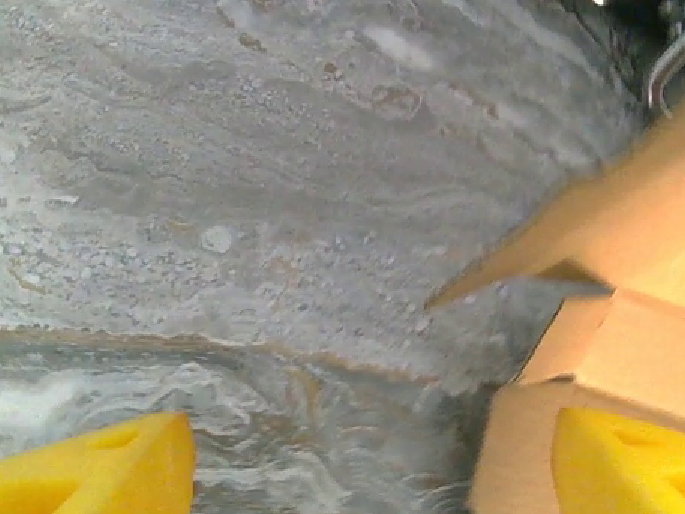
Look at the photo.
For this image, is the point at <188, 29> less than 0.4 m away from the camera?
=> yes
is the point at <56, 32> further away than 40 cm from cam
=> no
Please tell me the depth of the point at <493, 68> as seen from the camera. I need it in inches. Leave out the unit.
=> 10.2
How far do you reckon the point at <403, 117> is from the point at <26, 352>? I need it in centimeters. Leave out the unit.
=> 16.3
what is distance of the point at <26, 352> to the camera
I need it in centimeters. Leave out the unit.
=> 19.3
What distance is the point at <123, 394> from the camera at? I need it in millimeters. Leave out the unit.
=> 197
